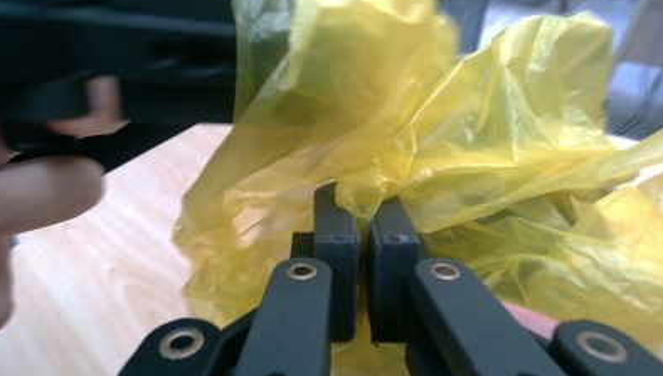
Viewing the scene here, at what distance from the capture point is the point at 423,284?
69 mm

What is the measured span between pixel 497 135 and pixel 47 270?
414 mm

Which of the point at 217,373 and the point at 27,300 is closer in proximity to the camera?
the point at 217,373

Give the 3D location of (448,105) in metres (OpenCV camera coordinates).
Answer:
(0.038, -0.027, 0.120)

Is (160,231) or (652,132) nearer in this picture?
(160,231)

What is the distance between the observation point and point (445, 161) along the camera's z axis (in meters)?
0.112

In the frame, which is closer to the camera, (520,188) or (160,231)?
(520,188)

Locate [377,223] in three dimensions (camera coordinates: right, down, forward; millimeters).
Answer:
(11, 9, 89)

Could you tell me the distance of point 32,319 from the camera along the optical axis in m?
0.307

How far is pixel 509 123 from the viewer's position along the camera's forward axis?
11.7cm

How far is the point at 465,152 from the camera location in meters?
0.118

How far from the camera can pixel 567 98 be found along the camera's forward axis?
134 mm

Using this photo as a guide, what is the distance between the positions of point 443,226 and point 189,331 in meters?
0.076

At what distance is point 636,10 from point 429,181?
1607mm

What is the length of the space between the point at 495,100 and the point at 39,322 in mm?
385

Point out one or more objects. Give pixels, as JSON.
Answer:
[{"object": "yellow film", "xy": [470, 157]}]

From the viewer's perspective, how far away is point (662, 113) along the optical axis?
5.146 ft

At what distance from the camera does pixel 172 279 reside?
0.334 meters
